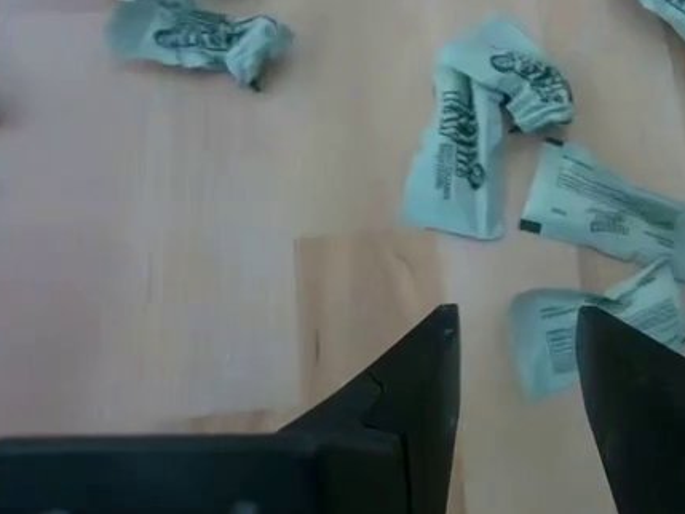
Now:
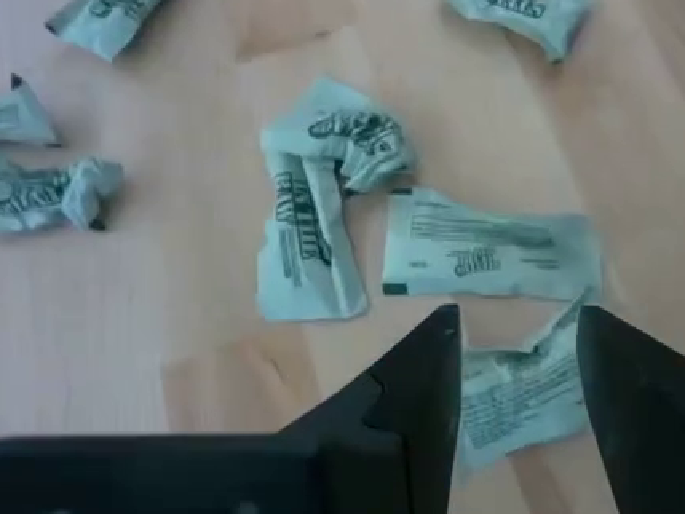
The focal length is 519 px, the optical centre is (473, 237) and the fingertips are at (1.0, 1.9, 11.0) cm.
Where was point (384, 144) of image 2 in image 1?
[557, 96]
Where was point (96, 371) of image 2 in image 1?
[230, 226]
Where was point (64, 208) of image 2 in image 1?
[228, 58]
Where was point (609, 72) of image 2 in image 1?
out of view
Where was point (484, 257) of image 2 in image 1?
[617, 221]
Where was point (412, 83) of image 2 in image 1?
[577, 47]
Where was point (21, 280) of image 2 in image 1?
[164, 115]
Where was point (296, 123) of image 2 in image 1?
[475, 49]
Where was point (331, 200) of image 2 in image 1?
[493, 130]
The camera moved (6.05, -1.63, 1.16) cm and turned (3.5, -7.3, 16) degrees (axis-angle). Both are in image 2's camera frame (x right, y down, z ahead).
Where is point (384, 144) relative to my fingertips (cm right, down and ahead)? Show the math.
Same point in image 1: (557, 96)
Lens distortion: small
Without the rotation = (557, 96) rotated by (-3.5, 7.3, -16) degrees = (585, 99)
Parallax in x = 585 - 384 = 201 px
Pixels from centre = 585 - 473 = 112 px
Depth = (focal length * move right - pixels from centre * move ahead) / parallax = (519 * 6.05 - 112 * 1.16) / 201 = (3139.95 - 129.92) / 201 = 3010.03 / 201 = 15.0 cm
Right of the camera = (x - centre x) * depth / focal length = (384 - 473) * 15.0 / 519 = -2.6 cm
Down from the camera = (y - centre y) * depth / focal length = (144 - 237) * 15.0 / 519 = -2.7 cm
From the fingertips = (right, down, depth) - fingertips = (-2.6, -2.7, 15.0) - (1.0, 1.9, 11.0) = (-3.6, -4.6, 4.0) cm
Would the fingertips close on that exact spot? no
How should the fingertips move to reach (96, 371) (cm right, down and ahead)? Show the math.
Same point in image 1: (230, 226)
Lens distortion: small
Without the rotation = (230, 226) rotated by (-3.5, 7.3, -16) degrees = (315, 313)
Parallax in x = 315 - 96 = 219 px
Pixels from centre = 315 - 473 = -158 px
Depth = (focal length * move right - pixels from centre * move ahead) / parallax = (519 * 6.05 - (-158) * 1.16) / 219 = (3139.95 - (-183.28)) / 219 = 3323.23 / 219 = 15.2 cm
Right of the camera ≈ -11.2 cm
Down from the camera ≈ 4.0 cm
From the fingertips = (right, down, depth) - fingertips = (-11.2, 4.0, 15.2) - (1.0, 1.9, 11.0) = (-12.2, 2.1, 4.2) cm
Would the fingertips close on that exact spot? no
